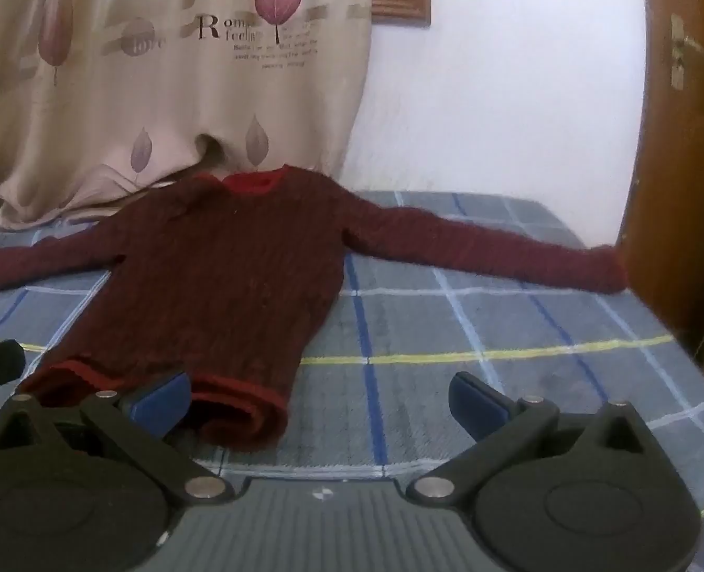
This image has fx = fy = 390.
Where in the image do you see the white wall, and how far from the camera (in cm)? (Use 'NOT_FOUND' if it's out of view.)
=> x=510, y=88, 60.7 centimeters
At what distance from the camera does the sweater @ x=221, y=277 appear? In cm, please. Reply in plain English. (Use 'NOT_FOUND' if it's out of view.)
=> Somewhere near 34.2 centimeters.
At what distance from the camera does pixel x=97, y=308 appear? In cm, please. Reply in plain English.
=> The camera is 27.8 centimeters from pixel x=97, y=308.
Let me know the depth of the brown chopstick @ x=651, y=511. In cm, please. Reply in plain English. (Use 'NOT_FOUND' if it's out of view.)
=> NOT_FOUND
Depth of the beige leaf-print curtain @ x=117, y=88 from the viewer? In cm, please. Reply in plain English. (Use 'NOT_FOUND' if it's out of view.)
=> 57.1 centimeters, roughly.
How far off is pixel x=550, y=240 from whoever took this picture? In cm, please. Reply in plain English.
=> Maybe 57.2 centimeters.
